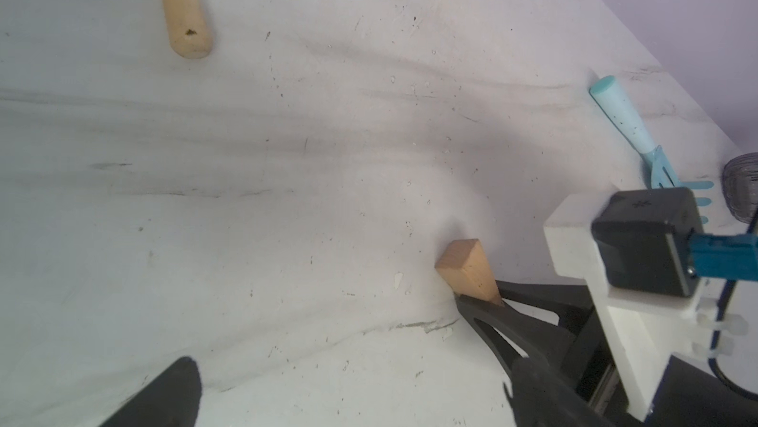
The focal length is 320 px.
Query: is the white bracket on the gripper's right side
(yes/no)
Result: Yes.
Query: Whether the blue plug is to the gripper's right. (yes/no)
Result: Yes.
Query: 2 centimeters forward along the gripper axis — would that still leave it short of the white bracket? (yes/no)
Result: Yes.
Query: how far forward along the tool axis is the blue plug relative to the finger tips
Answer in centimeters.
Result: 3.3
